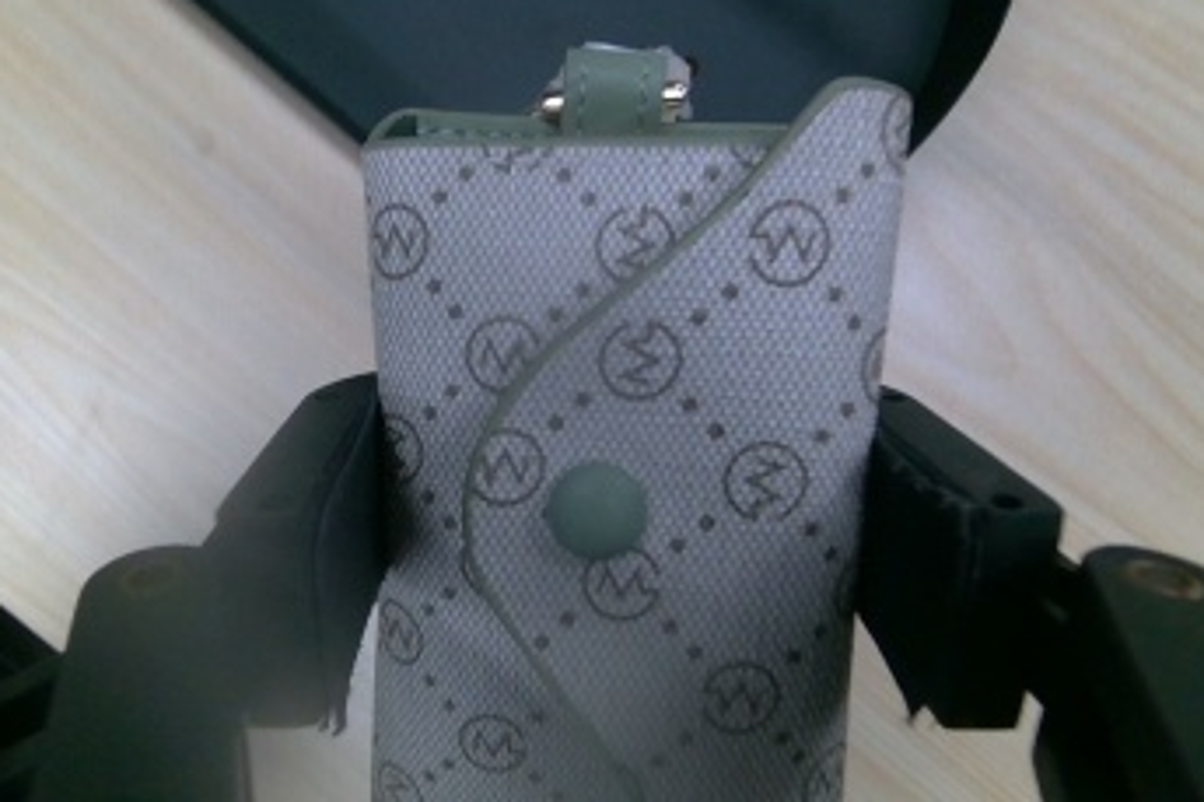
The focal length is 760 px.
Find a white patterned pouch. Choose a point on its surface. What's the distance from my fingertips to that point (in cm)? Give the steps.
Where the fingertips would meet: at (591, 425), depth: about 11.2 cm
White patterned pouch: at (631, 264), depth: about 7.6 cm
Ahead = object depth - fingertip depth = 7.6 - 11.2 = -3.6 cm
Right of the fingertips: about 0.1 cm
Down from the fingertips: about -1.8 cm
Straight-line distance = sqrt(ahead^2 + right^2 + down^2) = sqrt((-3.6)^2 + 0.1^2 + (-1.8)^2) = 4.0 cm
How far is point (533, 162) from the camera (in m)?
0.075
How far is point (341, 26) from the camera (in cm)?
19.5
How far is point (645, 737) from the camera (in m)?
0.084
